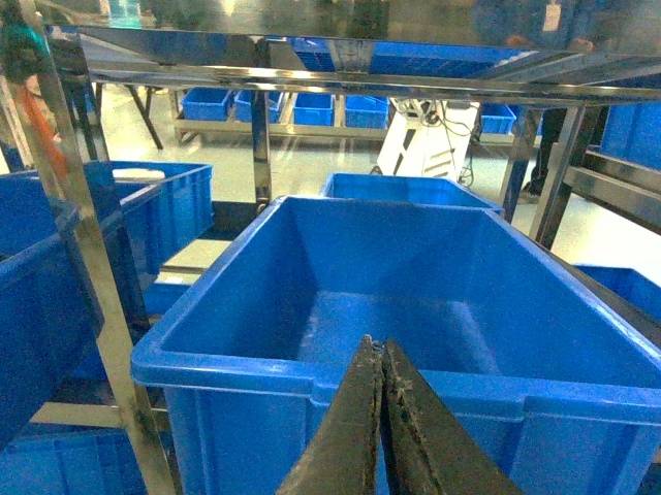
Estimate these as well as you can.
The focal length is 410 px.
Question: Range to point (353, 404) (cm)? Round it.
Answer: 7

Question: I'd like the distance from the camera to point (140, 235). Use cm. Round it.
Answer: 71

Question: how much further back is point (108, 375) compared to point (194, 458)
Use cm. Round it.
Answer: 15

Question: What's the depth of point (279, 242) in this frame (cm)? Round it.
Answer: 62

Question: Need the farther of point (464, 319) and point (589, 331) from the camera.
Answer: point (464, 319)

